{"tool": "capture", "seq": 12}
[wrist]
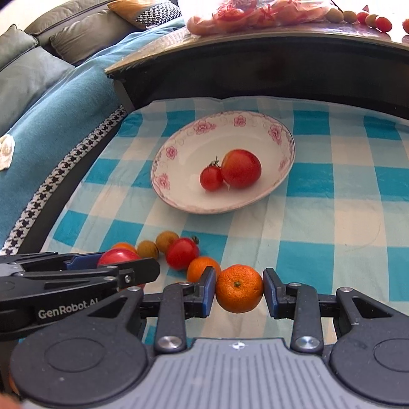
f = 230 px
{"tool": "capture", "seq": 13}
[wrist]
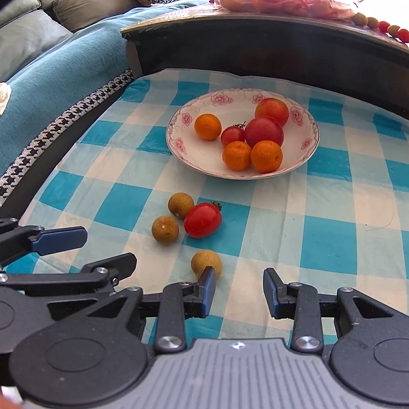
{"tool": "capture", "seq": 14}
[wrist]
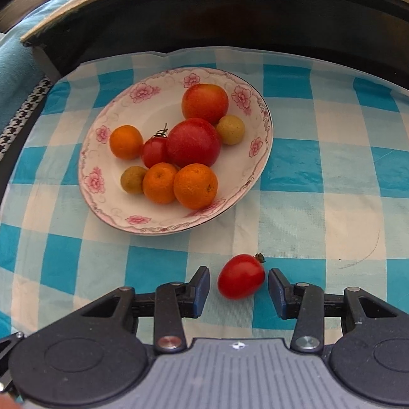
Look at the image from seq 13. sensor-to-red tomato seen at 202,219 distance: 20.8 cm.
